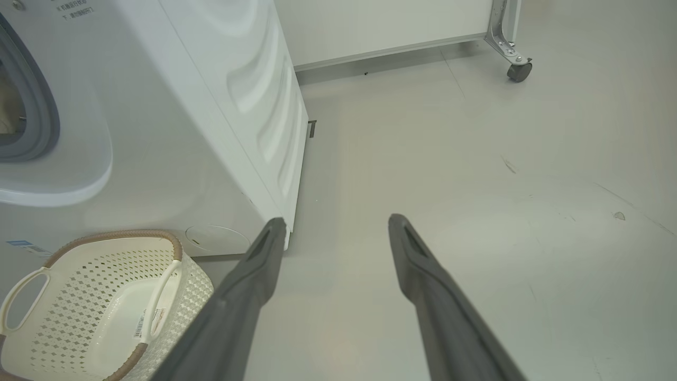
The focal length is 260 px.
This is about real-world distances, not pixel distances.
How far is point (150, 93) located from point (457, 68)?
0.881 m

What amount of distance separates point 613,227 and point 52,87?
31.94 inches

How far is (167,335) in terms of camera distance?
0.344 metres

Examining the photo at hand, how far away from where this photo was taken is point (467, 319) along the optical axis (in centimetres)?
6.6

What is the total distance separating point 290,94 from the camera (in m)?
0.598

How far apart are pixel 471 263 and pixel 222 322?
466 millimetres

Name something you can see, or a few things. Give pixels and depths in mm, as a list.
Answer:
- washing machine (174, 121): 267 mm
- caster wheel (518, 71): 721 mm
- basket (95, 301): 495 mm

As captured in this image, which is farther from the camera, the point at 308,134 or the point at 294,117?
the point at 308,134

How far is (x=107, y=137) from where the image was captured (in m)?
0.291

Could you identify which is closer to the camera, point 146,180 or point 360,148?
point 146,180

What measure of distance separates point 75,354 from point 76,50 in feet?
1.749

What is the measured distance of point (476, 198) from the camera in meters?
0.523

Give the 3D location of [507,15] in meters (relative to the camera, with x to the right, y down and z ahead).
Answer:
(0.530, -0.540, 0.793)

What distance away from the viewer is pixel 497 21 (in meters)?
0.783

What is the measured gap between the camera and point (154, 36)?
0.220 m

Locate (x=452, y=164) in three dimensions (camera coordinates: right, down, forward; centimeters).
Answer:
(25.9, -5.5, 59.0)

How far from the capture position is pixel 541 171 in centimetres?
53.7
